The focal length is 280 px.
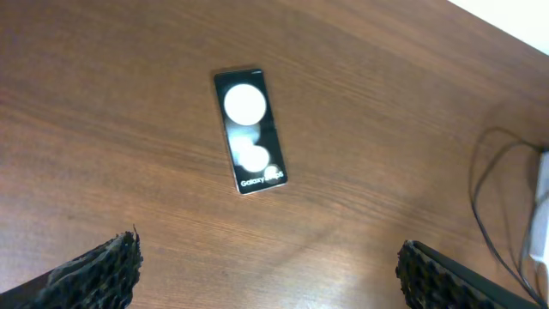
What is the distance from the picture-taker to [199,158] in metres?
0.366

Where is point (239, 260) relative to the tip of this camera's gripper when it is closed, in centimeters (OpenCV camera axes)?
(-4.6, 10.6, 27.4)

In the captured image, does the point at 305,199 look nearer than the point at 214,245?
No

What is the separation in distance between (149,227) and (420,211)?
0.411m

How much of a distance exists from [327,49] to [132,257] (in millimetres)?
414

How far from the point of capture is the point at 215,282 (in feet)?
1.177

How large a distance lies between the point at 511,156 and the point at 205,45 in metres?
0.585

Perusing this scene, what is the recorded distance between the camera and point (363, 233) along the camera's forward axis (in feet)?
1.388

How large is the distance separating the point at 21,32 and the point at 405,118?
53.8 centimetres

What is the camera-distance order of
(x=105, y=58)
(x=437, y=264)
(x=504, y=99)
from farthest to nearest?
(x=504, y=99) → (x=105, y=58) → (x=437, y=264)

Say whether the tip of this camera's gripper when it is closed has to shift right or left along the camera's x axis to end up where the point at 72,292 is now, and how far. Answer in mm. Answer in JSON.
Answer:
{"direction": "left", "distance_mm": 46}

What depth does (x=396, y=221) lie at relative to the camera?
0.441 metres

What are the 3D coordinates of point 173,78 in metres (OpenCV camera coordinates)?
(-0.133, -0.100, 0.365)

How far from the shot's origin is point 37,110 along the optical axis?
0.320 metres

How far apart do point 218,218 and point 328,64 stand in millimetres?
279

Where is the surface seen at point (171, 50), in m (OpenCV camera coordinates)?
(-0.136, -0.138, 0.367)

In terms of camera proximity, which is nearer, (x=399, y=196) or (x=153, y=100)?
(x=153, y=100)

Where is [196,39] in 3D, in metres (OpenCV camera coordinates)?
(-0.106, -0.157, 0.377)

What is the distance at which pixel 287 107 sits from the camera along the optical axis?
0.406 m

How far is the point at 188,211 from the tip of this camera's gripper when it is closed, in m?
0.286

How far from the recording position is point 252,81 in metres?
0.391

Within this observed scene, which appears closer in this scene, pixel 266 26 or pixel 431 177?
pixel 266 26

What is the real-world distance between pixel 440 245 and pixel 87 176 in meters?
0.532

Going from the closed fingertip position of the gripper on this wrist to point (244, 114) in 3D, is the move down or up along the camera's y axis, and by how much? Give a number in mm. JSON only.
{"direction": "up", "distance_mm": 89}

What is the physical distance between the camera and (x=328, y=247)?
406 mm

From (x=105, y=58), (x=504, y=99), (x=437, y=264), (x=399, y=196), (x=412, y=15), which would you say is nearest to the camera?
(x=437, y=264)

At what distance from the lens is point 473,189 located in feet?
1.614
